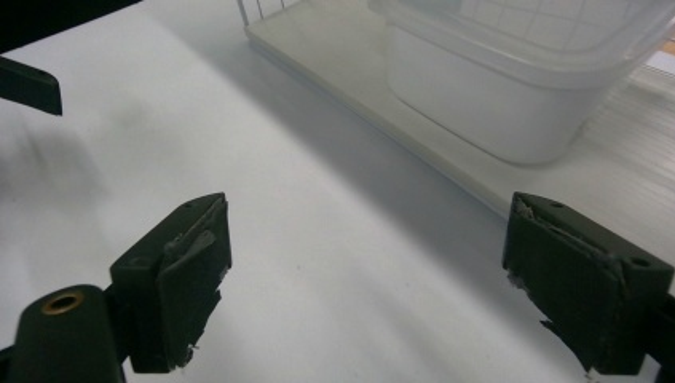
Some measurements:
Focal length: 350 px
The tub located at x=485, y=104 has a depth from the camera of 16.5 cm.
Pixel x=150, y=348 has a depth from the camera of 6.7 cm.
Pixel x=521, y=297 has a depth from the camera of 16.0 cm.
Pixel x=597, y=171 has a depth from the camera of 17.7 cm.
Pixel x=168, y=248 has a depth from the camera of 6.9 cm.
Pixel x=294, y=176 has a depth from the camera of 21.7 cm.
